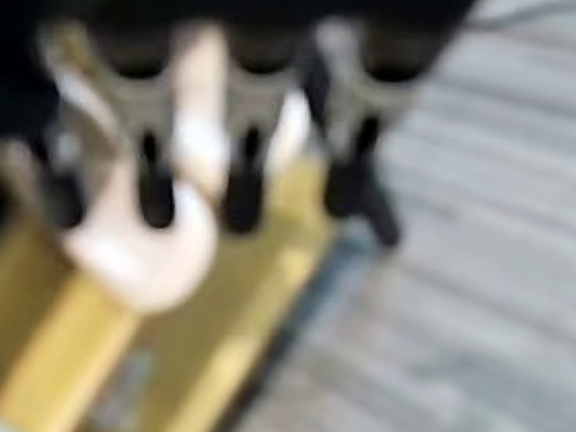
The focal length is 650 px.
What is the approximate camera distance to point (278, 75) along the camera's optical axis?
0.421 ft

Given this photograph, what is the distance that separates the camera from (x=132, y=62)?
117 millimetres

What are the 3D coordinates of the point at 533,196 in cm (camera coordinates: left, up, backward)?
(-24.6, 1.5, -69.8)

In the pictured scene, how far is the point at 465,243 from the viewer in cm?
69.6

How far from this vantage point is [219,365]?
1.991 ft

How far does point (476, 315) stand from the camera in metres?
0.654

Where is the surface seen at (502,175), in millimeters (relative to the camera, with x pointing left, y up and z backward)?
(-221, 37, -719)

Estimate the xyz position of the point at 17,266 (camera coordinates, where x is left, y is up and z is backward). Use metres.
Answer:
(0.226, -0.041, -0.524)

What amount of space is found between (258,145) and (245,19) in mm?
60

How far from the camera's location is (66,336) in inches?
18.38

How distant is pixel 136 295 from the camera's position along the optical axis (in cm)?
42.3

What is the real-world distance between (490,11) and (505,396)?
455 millimetres

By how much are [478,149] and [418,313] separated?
0.640ft

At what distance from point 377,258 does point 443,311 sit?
95 mm

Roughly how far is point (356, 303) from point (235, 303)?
0.470 feet

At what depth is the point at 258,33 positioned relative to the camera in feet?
0.316

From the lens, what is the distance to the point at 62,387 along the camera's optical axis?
446 mm
